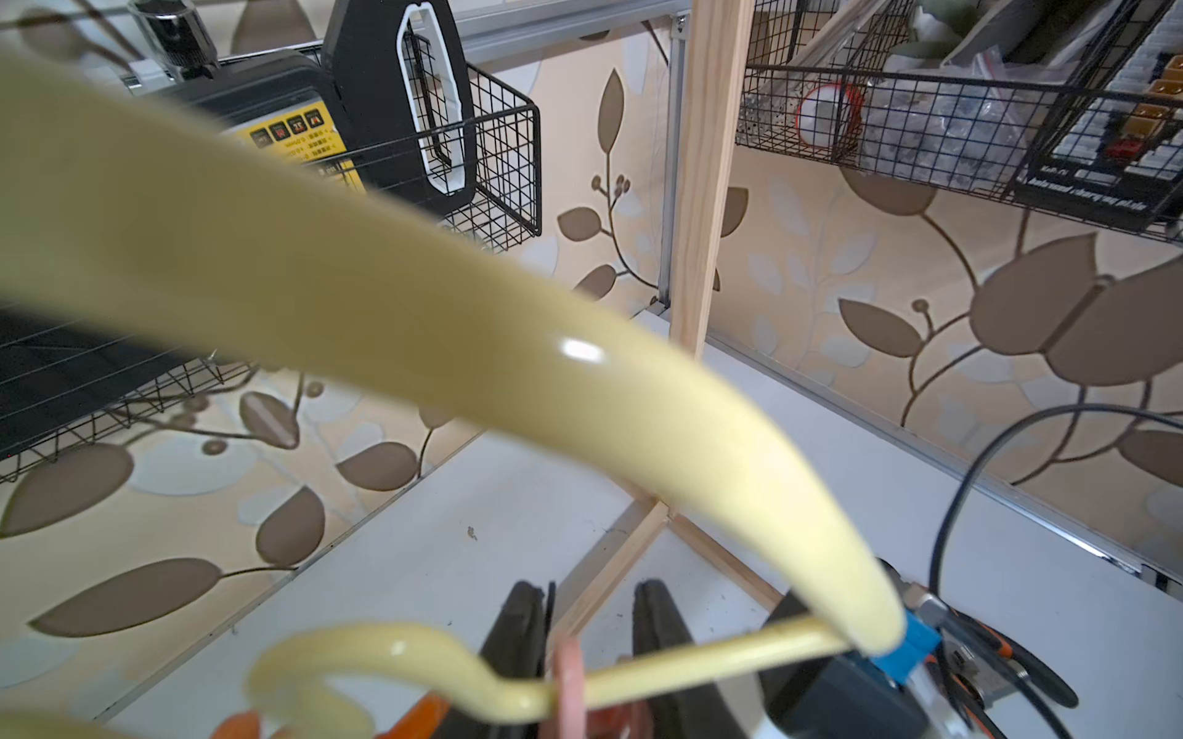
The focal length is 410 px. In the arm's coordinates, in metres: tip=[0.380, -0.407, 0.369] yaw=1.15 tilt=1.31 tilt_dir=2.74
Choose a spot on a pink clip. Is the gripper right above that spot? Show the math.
Pink clip: pixel (567, 670)
Going straight down, the gripper lands at: (591, 601)
Gap right in the image ≈ -0.002 m
Gap up in the image ≈ -0.020 m
Image right, in the arm's axes = (cos(yaw), sin(yaw)) = (cos(1.15), sin(1.15)) = (0.408, 0.913)
Image up, in the arm's axes = (-sin(yaw), cos(yaw)) = (-0.913, 0.408)
Move = gap right * image right + gap up * image up = -0.002 * (0.408, 0.913) + (-0.020) * (-0.913, 0.408) = (0.017, -0.010) m
Goal = tip + move = (0.380, -0.407) + (0.017, -0.010) = (0.397, -0.417) m
Distance to move = sqrt(0.017^2 + (-0.010)^2) = 0.01972 m
Lined up (within 0.02 m)? 0.01972 < 0.02, so yes
